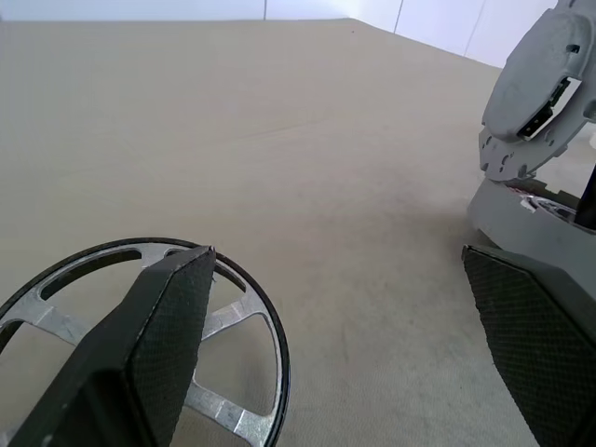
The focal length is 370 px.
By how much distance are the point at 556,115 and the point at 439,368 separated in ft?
0.433

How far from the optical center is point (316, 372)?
0.512 feet

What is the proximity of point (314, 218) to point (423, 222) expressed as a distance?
7.8 cm

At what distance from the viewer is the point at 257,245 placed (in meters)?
0.215

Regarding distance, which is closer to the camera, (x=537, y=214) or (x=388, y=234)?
(x=537, y=214)

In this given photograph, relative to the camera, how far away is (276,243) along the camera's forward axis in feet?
0.719

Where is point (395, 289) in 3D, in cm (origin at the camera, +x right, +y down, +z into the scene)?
(5.4, 3.7, 20.4)

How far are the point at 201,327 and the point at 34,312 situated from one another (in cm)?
5.2

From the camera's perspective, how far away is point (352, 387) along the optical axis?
0.505ft

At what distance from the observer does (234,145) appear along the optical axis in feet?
1.001

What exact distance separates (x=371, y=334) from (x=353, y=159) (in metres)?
0.179

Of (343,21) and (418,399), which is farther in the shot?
(343,21)

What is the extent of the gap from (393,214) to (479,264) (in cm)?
17.1

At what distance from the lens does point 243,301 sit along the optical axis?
159 mm

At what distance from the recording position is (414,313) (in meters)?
0.193

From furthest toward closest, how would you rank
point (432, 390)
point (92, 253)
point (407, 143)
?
point (407, 143) > point (432, 390) > point (92, 253)

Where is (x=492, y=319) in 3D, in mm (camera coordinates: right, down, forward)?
(46, 23, 87)

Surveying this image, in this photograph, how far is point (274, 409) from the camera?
12.9 cm

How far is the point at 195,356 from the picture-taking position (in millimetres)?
86

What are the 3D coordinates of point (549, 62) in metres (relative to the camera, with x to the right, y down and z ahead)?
(0.118, -0.075, 0.172)

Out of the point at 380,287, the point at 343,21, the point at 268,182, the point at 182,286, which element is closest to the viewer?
the point at 182,286

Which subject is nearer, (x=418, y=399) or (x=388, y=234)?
(x=418, y=399)

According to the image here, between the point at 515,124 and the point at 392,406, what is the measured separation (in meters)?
0.153
